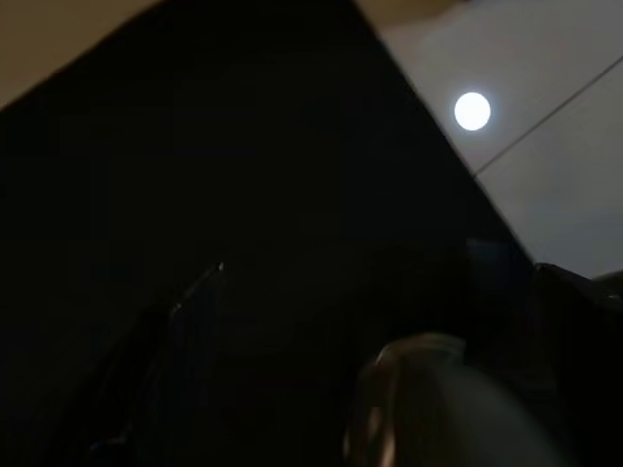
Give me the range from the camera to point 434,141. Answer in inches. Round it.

Depth: 24 inches.

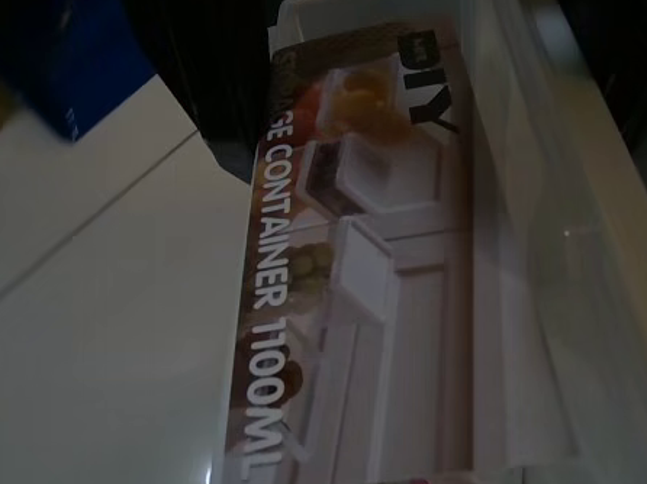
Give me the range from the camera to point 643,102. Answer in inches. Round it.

Depth: 3 inches.

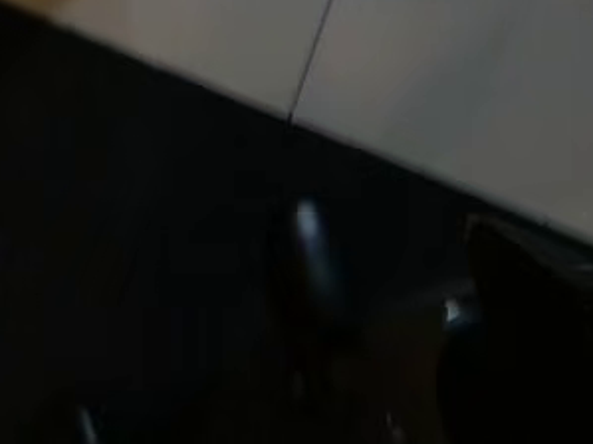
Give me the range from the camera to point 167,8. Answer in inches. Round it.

Depth: 25 inches.

